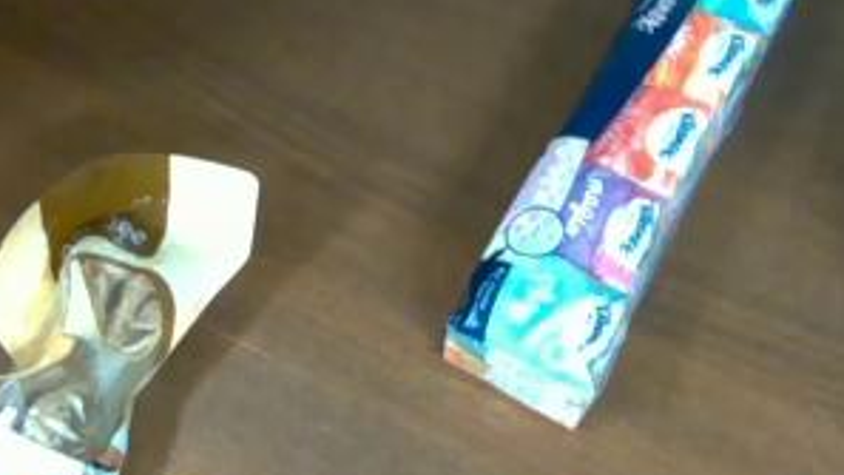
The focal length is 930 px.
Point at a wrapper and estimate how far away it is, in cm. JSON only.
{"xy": [1, 447], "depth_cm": 40.7}
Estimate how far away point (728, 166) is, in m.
0.491
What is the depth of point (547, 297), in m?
0.402
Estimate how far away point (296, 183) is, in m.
0.500
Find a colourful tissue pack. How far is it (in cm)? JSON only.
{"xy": [538, 328], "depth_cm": 39.8}
